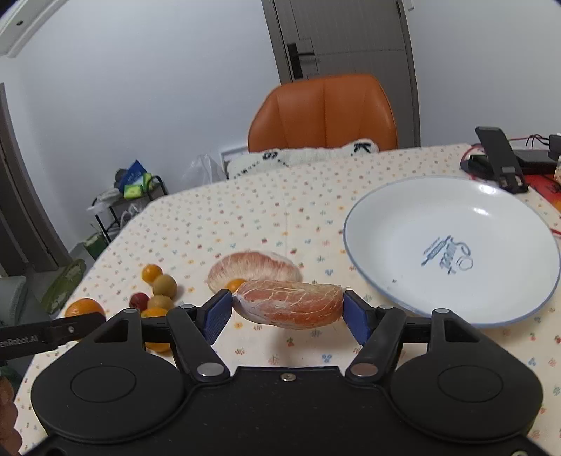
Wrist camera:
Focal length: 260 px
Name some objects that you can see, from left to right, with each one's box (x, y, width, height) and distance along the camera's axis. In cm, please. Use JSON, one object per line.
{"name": "small orange fruit", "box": [65, 298, 40, 19], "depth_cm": 16.2}
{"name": "white plastic bag", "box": [86, 188, 36, 27], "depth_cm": 157.5}
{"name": "dark red round fruit", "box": [129, 293, 21, 19], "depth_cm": 22.5}
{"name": "small orange fruit", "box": [141, 264, 22, 20], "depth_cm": 26.5}
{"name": "small orange fruit", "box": [141, 307, 29, 46], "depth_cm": 18.9}
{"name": "green-brown round fruit", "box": [147, 295, 26, 15], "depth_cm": 21.6}
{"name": "green-brown round fruit", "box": [153, 274, 24, 25], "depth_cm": 23.8}
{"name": "white plastic bag", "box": [181, 154, 45, 35], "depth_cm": 149.2}
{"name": "white cushion", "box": [227, 139, 152, 40], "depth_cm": 76.7}
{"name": "brown leather chair", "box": [248, 74, 150, 78], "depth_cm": 72.7}
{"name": "gray door", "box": [263, 0, 157, 148], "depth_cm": 126.0}
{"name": "white plate", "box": [344, 177, 216, 150], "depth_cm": 20.3}
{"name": "black phone stand", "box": [475, 127, 53, 67], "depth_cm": 27.5}

